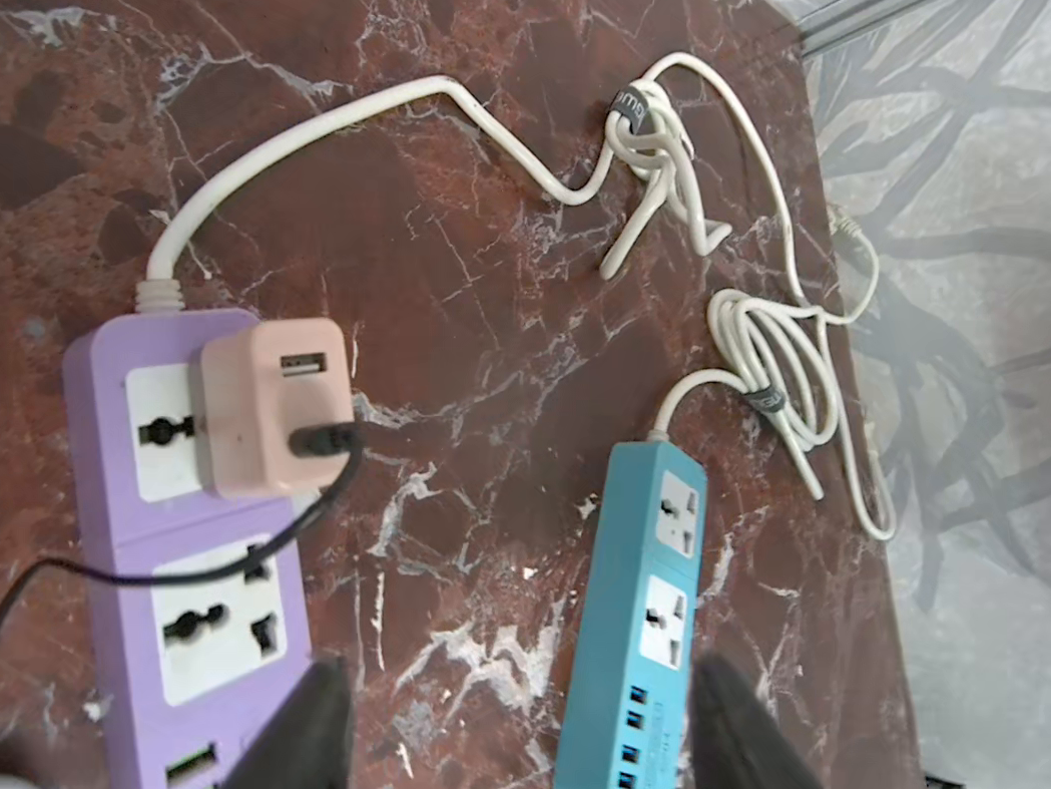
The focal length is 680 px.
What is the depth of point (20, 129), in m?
0.202
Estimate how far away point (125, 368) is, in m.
0.183
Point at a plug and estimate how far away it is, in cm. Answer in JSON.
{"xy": [276, 389], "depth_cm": 16.5}
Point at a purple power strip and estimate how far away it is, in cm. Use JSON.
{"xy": [141, 534], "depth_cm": 17.9}
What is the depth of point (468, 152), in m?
0.331
